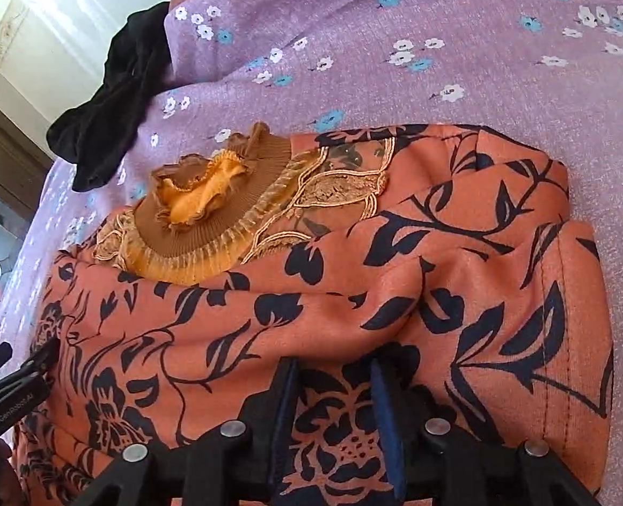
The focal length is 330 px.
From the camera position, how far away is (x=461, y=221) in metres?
0.12

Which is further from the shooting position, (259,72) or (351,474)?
(259,72)

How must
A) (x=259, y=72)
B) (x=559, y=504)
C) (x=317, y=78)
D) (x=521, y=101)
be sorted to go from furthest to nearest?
1. (x=259, y=72)
2. (x=317, y=78)
3. (x=521, y=101)
4. (x=559, y=504)

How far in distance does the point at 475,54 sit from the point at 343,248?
0.679ft

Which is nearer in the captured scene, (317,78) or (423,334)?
(423,334)

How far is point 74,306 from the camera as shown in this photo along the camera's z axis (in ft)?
0.74

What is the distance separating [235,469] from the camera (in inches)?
2.53

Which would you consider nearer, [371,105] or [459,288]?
[459,288]

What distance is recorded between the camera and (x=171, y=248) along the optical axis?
21.3 cm

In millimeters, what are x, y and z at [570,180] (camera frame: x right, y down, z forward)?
(129, -40, 126)

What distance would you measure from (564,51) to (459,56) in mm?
95

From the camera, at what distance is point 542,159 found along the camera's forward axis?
0.12 meters

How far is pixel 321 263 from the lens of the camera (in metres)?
0.15

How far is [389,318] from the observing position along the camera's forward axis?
4.10 inches

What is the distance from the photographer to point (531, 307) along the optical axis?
0.08m

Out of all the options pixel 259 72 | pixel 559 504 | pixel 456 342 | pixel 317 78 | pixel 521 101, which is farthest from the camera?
pixel 259 72

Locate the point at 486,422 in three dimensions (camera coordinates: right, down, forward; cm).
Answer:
(5.0, 4.8, 7.6)

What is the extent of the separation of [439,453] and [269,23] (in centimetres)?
43.7

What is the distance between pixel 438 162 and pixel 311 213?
0.07m

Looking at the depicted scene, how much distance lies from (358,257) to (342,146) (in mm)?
82

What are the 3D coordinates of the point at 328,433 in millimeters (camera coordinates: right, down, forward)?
(6, 65, 107)

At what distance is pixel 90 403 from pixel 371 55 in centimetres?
34.6

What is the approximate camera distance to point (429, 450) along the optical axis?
0.07 m
